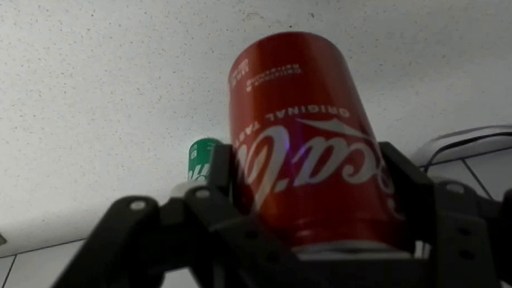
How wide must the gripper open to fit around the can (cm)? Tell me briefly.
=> roughly 5.2 centimetres
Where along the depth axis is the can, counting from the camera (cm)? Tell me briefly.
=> The camera is 15.1 centimetres from the can.
